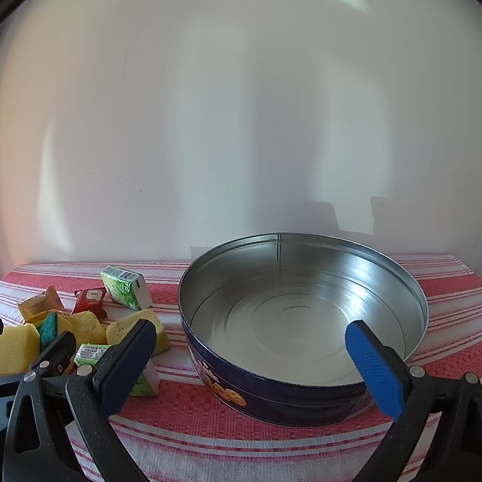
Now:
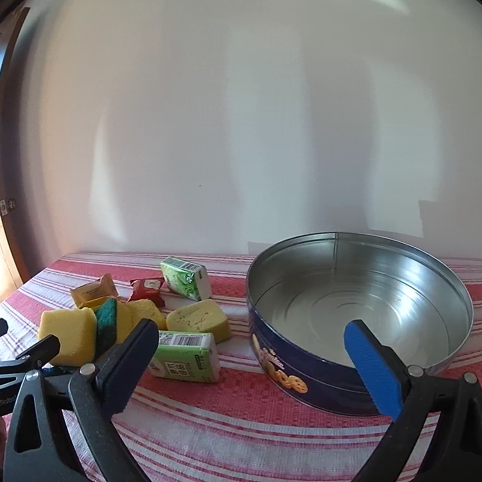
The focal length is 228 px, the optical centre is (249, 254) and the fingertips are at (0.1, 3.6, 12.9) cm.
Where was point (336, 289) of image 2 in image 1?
[280, 292]
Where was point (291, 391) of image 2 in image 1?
[232, 404]
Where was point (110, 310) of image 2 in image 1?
[52, 324]
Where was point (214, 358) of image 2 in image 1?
[151, 372]
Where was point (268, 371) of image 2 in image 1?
[207, 383]
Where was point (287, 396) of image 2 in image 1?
[229, 409]
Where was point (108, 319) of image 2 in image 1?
[49, 334]
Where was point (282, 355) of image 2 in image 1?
[215, 368]
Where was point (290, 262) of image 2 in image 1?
[230, 266]
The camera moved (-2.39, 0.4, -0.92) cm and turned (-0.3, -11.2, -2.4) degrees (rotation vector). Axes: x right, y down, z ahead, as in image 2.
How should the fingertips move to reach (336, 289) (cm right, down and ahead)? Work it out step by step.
Match in image 1: (280, 292)
Lens distortion: too large to triangulate
Depth: about 30.8 cm
Right of the camera: about 12.4 cm
Down from the camera: about 4.9 cm
From the fingertips = (right, down, depth) - fingertips = (12.4, 4.9, 30.8) - (0.1, 3.6, 12.9) = (12.3, 1.3, 17.9) cm
Between the fingers? no
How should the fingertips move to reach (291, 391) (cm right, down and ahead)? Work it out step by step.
Match in image 1: (232, 404)
Lens distortion: too large to triangulate
Depth: about 16.5 cm
Right of the camera: about 3.6 cm
Down from the camera: about 11.5 cm
From the fingertips = (right, down, depth) - fingertips = (3.6, 11.5, 16.5) - (0.1, 3.6, 12.9) = (3.5, 7.9, 3.6) cm
Between the fingers? no
